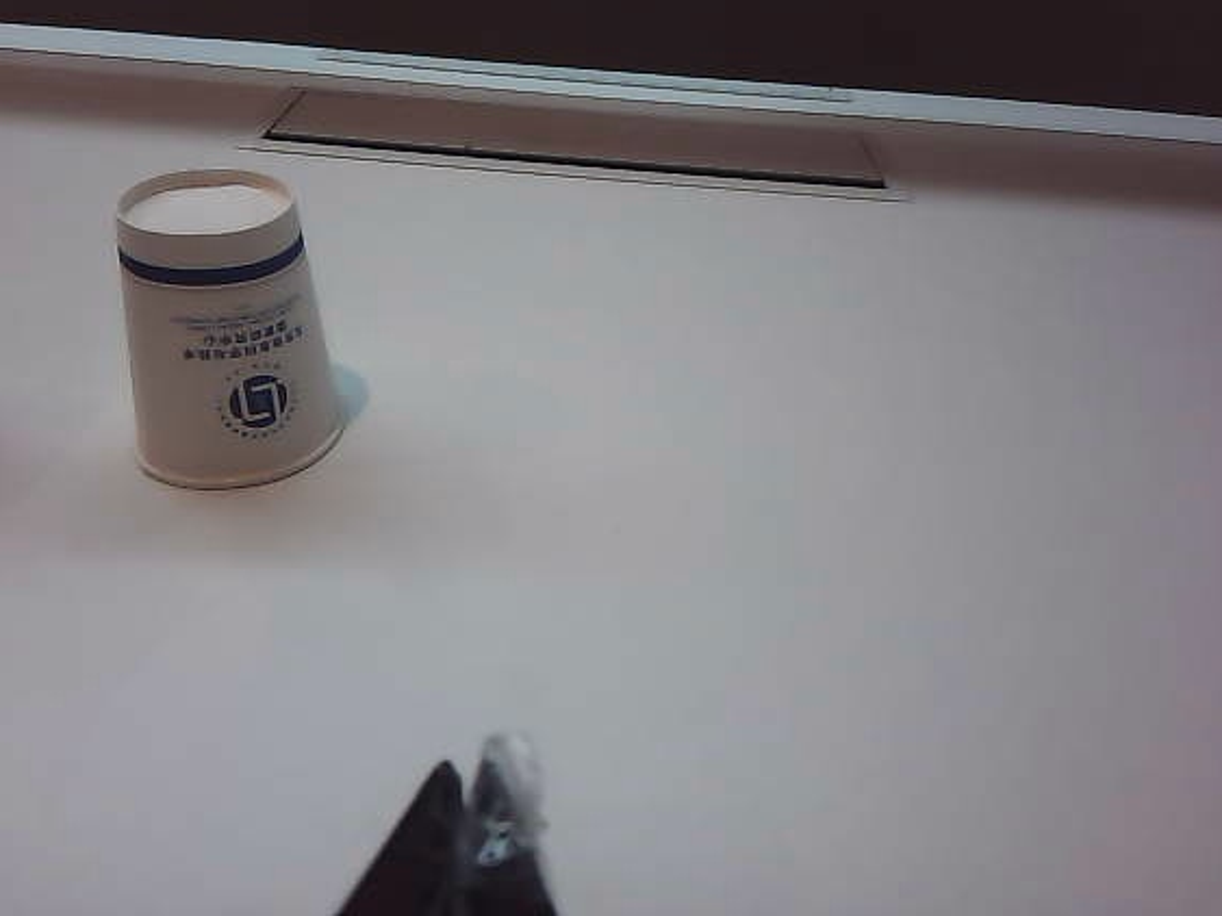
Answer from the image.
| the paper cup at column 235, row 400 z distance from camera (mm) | 315 |
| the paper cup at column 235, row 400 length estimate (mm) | 104 |
